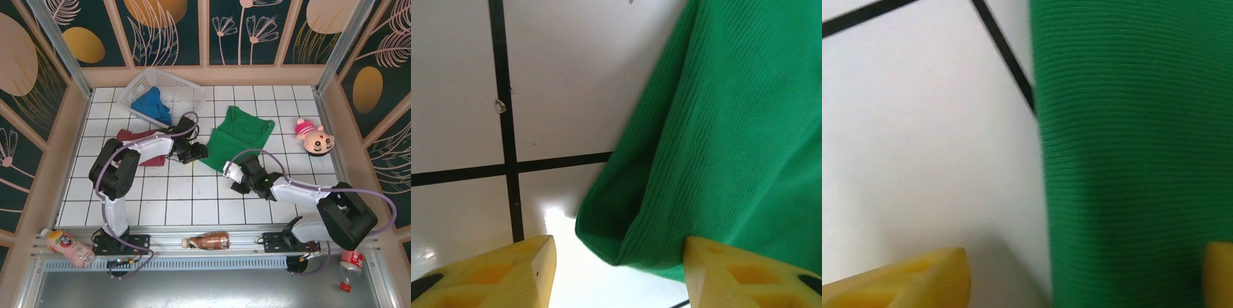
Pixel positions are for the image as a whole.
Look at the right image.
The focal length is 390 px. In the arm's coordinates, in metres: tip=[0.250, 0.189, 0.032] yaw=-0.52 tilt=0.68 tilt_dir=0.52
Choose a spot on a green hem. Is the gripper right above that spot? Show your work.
Green hem: pixel (1205, 79)
Where the gripper would land: (1084, 265)
Gap right in the image ≈ 0.039 m
Gap up in the image ≈ 0.049 m
Image right, in the arm's axes = (cos(yaw), sin(yaw)) = (cos(-0.52), sin(-0.52)) = (0.868, -0.497)
Image up, in the arm's axes = (-sin(yaw), cos(yaw)) = (0.497, 0.868)
Move = gap right × image right + gap up × image up = 0.039 × (0.868, -0.497) + 0.049 × (0.497, 0.868) = (0.058, 0.023) m
New position = tip + move = (0.250, 0.189) + (0.058, 0.023) = (0.308, 0.212) m
Length of the move = √(0.058² + 0.023²) = 0.062 m
Lined up (within 0.02 m)? 0.062 ≥ 0.02, so no
